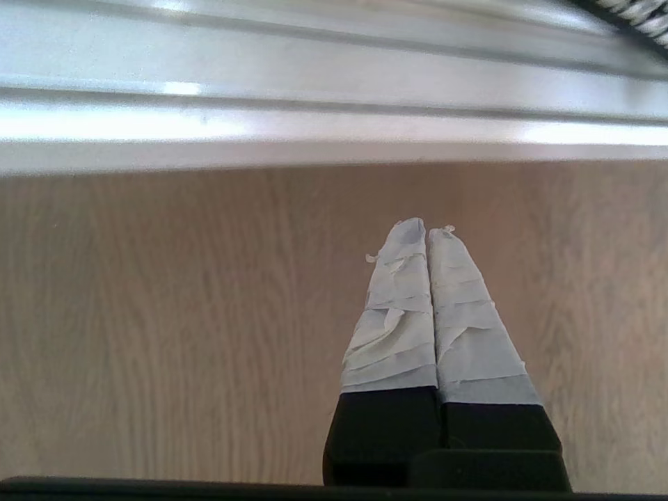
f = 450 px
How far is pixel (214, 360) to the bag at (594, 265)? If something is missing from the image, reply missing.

missing

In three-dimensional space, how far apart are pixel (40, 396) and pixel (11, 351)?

31 mm

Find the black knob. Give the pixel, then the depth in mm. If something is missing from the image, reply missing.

missing

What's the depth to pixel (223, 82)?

243 mm

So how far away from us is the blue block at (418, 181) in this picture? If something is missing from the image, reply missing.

missing

